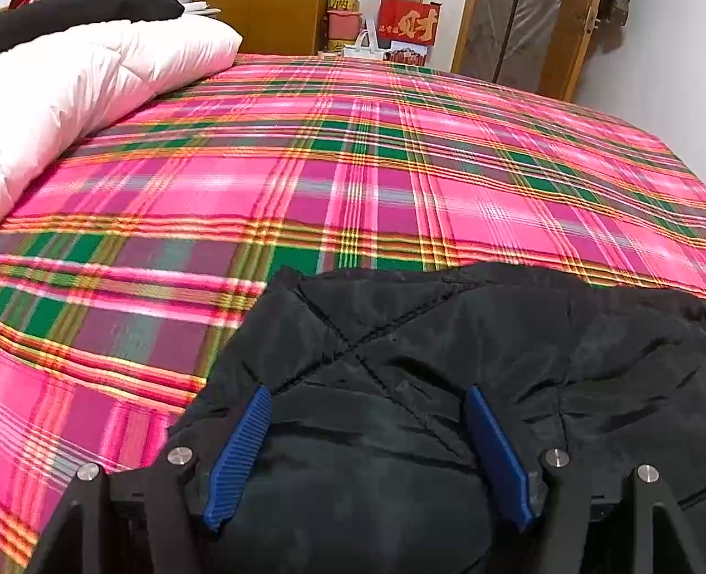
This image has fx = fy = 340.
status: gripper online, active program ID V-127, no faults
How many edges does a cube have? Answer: 12 edges
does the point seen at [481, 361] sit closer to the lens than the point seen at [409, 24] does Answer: Yes.
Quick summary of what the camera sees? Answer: A two-fingered gripper is over a dark quilted fabric item on a plaid-covered bed, with puffy white bedding to the left and some room clutter in the background.
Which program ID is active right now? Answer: The active program ID is V-127.
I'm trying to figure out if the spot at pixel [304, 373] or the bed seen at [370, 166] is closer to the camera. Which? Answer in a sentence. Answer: Pretty sure it's the spot at pixel [304, 373].
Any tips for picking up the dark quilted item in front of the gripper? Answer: Pinch a loose fold of the fabric and lift slowly so it doesn't slip or snag.
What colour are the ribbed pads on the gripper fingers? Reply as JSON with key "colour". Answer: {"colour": "blue"}
